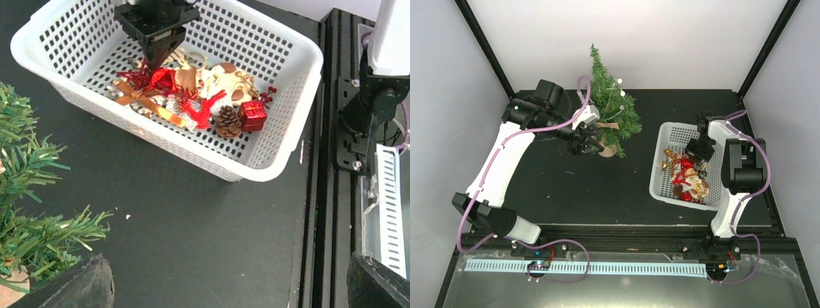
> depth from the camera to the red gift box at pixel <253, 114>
49.1 cm.
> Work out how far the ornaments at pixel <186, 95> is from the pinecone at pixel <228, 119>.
7.6 cm.
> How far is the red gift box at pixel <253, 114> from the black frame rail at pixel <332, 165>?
15.6 cm.
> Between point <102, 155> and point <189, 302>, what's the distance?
21.9 cm.
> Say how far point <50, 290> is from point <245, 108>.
44.1 cm.
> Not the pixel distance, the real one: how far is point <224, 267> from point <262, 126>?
21.7 cm.
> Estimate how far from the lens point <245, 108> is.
49.4 cm.
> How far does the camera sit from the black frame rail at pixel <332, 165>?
52.5 cm.
